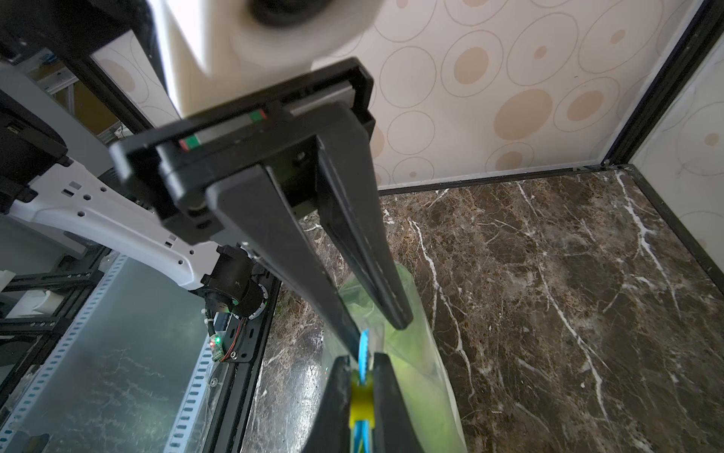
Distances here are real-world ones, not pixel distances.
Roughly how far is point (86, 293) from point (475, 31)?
1.002m

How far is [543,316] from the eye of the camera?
392 millimetres

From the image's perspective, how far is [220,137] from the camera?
8.9 cm

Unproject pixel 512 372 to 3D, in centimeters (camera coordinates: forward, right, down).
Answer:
(36.0, 21.7, 19.7)

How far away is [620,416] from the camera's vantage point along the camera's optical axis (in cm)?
31.3

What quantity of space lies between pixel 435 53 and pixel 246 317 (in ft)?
1.838

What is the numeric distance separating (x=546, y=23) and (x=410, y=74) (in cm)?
21.6

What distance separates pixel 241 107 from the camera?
94mm

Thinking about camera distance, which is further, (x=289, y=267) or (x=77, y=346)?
(x=77, y=346)

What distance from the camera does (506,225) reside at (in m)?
0.492

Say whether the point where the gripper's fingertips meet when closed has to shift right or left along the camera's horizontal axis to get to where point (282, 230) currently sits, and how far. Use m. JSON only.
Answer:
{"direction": "left", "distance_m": 0.028}

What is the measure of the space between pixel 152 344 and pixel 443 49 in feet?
2.473

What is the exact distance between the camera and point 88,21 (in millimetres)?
115

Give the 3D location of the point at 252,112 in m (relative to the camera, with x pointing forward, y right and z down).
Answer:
(0.095, -0.041, -0.039)

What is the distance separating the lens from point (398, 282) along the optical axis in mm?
105

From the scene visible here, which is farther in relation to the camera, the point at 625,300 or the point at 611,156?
the point at 611,156

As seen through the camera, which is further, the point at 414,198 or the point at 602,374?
the point at 414,198

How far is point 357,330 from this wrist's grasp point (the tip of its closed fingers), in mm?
13

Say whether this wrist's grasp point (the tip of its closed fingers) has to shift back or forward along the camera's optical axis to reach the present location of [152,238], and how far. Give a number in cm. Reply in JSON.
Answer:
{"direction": "forward", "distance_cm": 24.3}

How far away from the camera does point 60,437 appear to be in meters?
0.438

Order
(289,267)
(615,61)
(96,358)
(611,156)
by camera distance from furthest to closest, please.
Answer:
(611,156) → (96,358) → (615,61) → (289,267)

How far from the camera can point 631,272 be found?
40.1cm

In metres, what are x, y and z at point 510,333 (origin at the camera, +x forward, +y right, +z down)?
(0.389, 0.231, 0.155)

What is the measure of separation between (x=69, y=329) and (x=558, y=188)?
1.099 meters

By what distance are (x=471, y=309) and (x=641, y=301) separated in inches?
9.49

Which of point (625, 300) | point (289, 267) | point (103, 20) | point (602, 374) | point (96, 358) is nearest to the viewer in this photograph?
point (289, 267)

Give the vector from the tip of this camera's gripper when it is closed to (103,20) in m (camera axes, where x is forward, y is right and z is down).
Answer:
(0.026, -0.124, -0.142)
